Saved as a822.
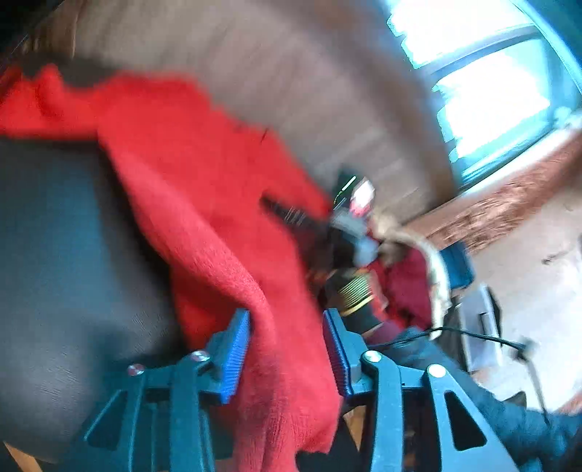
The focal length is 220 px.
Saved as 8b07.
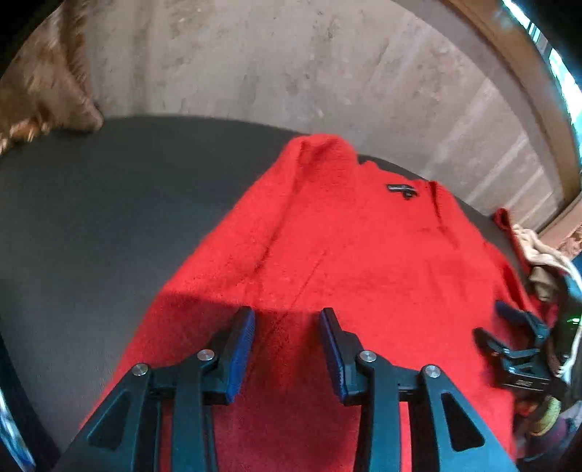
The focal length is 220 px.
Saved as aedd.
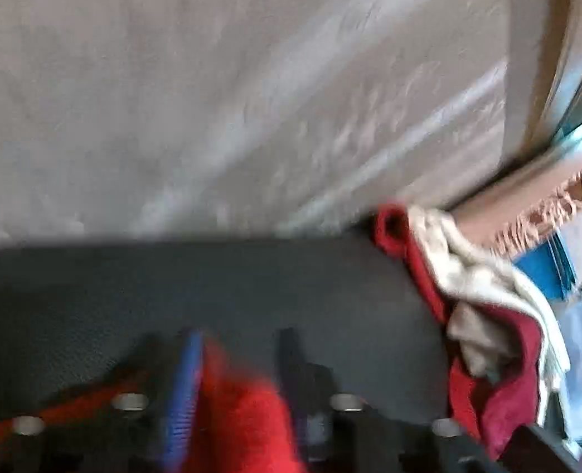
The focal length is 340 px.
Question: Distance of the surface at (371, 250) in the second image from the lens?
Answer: 0.157 meters

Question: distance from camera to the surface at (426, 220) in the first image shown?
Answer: 0.808 meters

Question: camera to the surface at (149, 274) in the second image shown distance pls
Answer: 0.129 meters

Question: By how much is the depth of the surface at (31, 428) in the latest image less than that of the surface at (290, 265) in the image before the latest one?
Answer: 0.084 meters

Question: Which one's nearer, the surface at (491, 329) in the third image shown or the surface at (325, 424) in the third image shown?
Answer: The surface at (325, 424) in the third image shown

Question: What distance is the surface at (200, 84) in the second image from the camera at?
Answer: 0.228 meters

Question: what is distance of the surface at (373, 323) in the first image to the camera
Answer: 0.275 meters

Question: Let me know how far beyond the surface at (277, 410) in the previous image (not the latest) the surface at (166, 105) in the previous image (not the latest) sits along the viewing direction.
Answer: 0.158 meters

